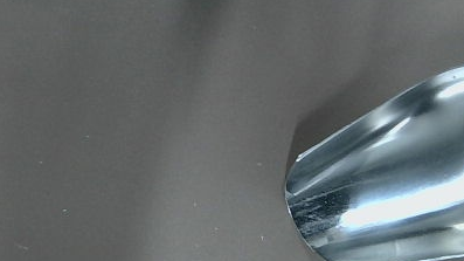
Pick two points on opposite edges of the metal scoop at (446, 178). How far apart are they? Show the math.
Real size ≈ 9.9 cm
Endpoints: (425, 81), (463, 255)
Apparent size = √((463 − 425)² + (255 − 81)²) = 178 px
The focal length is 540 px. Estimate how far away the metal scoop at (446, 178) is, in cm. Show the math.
Distance = focal length × real size / apparent size = 540 × 9.9 / 178 = 30.0 cm
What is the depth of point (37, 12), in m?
0.299
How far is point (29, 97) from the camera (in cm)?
30.3
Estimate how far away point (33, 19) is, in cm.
30.0
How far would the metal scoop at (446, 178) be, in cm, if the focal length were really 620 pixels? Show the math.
Distance = focal length × real size / apparent size = 620 × 9.9 / 178 = 34.5 cm
